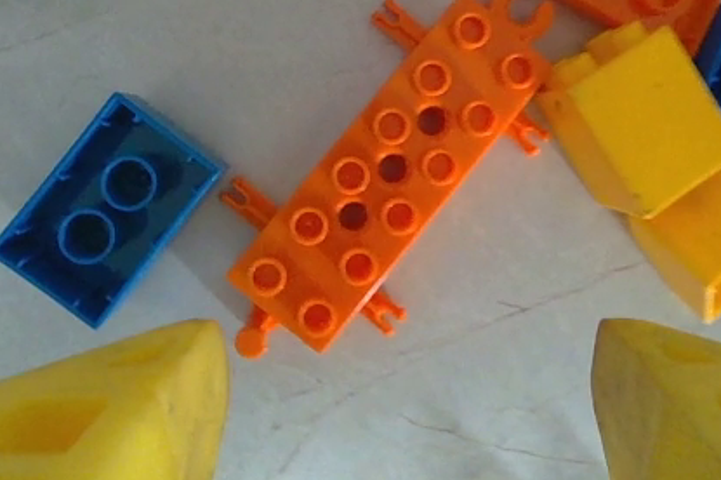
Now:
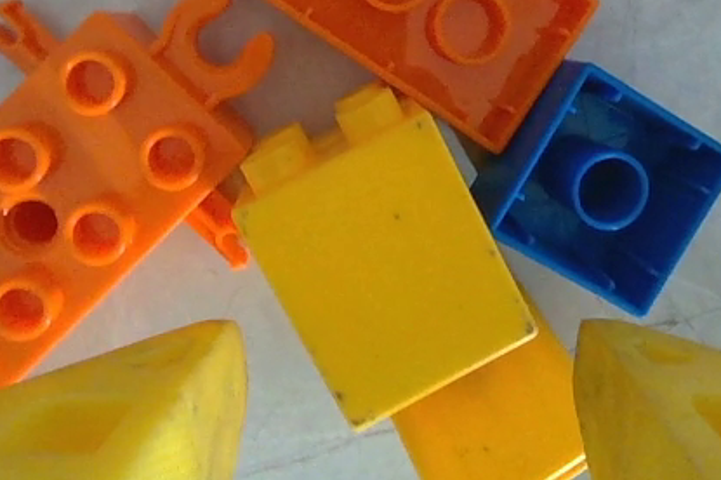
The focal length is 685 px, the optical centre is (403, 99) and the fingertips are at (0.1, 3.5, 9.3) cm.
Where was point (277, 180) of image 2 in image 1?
[581, 75]
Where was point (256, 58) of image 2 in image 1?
[544, 16]
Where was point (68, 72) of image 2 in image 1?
[458, 24]
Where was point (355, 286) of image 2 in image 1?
[639, 127]
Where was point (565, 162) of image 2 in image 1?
out of view
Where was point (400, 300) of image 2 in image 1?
[665, 134]
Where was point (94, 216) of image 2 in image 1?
[478, 107]
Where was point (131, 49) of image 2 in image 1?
[484, 12]
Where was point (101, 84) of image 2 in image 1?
[475, 30]
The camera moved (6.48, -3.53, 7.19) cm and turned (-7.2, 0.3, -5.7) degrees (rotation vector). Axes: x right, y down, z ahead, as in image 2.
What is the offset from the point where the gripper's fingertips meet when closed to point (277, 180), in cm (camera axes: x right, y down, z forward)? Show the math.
Same point in image 1: (581, 75)
Lens distortion: small
Without the rotation = (581, 75) rotated by (7.2, -0.3, 5.7) degrees = (585, 6)
Shift in x = 585 - 277 = 308 px
Pixels from centre = 585 - 403 = 182 px
Depth = (focal length * move right - pixels from centre * move ahead) / shift = (685 * 6.48 - 182 * 7.19) / 308 = (4438.8 - 1308.58) / 308 = 3130.22 / 308 = 10.2 cm
Right of the camera = (x - centre x) * depth / focal length = (277 - 403) * 10.2 / 685 = -1.9 cm
Down from the camera = (y - centre y) * depth / focal length = (180 - 99) * 10.2 / 685 = 1.2 cm
Offset = (right, down, depth) - fingertips = (-1.9, 1.2, 10.2) - (0.1, 3.5, 9.3) = (-2.0, -2.3, 0.9) cm
Between the fingers? no
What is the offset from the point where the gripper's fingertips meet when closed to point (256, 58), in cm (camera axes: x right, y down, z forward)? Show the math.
Same point in image 1: (544, 16)
Lens distortion: small
Without the rotation = (544, 16) rotated by (7.2, -0.3, 5.7) degrees = (555, -58)
Shift in x = 555 - 256 = 299 px
Pixels from centre = 555 - 403 = 152 px
Depth = (focal length * move right - pixels from centre * move ahead) / shift = (685 * 6.48 - 152 * 7.19) / 299 = (4438.8 - 1092.88) / 299 = 3345.92 / 299 = 11.2 cm
Right of the camera = (x - centre x) * depth / focal length = (256 - 403) * 11.2 / 685 = -2.4 cm
Down from the camera = (y - centre y) * depth / focal length = (58 - 99) * 11.2 / 685 = -0.7 cm
Offset = (right, down, depth) - fingertips = (-2.4, -0.7, 11.2) - (0.1, 3.5, 9.3) = (-2.5, -4.2, 1.9) cm
Between the fingers? no
